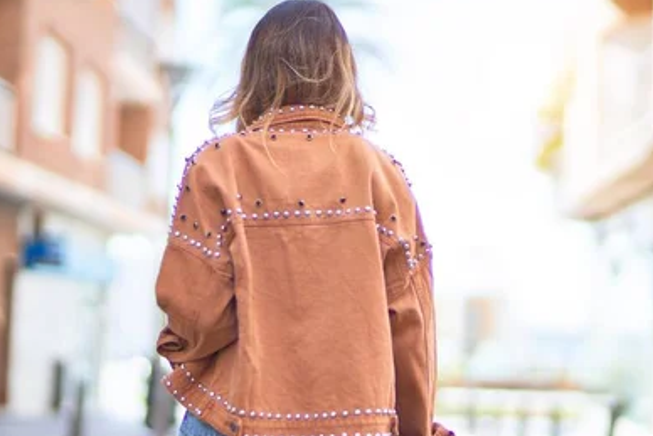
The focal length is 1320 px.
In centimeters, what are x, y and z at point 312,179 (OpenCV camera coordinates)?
(-3, -7, 252)

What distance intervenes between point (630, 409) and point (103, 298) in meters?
11.8

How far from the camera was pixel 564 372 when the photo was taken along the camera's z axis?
114 ft

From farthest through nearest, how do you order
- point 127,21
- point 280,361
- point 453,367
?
point 453,367 → point 127,21 → point 280,361

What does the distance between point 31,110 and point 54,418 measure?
4.99m

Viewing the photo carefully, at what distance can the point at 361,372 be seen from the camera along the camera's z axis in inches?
96.2

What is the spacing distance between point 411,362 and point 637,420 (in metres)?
24.3

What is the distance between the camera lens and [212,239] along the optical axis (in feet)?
8.10

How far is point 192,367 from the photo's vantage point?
2512 mm

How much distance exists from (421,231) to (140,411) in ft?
76.9

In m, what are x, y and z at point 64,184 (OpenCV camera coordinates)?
(-4.66, -0.60, 23.57)

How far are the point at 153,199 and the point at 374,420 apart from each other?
31.1 metres

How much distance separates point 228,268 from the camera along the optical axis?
2.47 meters

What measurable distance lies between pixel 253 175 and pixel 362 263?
0.27m

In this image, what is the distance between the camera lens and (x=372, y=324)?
246 centimetres

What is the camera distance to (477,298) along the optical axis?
895 inches

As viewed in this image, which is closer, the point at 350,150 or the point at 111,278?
the point at 350,150

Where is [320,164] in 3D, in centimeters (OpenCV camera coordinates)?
(-1, -10, 253)

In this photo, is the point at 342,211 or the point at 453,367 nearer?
the point at 342,211

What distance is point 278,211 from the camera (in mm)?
2483

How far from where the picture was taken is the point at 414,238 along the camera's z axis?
2.59 meters

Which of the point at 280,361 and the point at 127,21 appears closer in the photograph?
the point at 280,361

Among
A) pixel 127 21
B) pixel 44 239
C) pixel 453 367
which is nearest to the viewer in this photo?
pixel 44 239
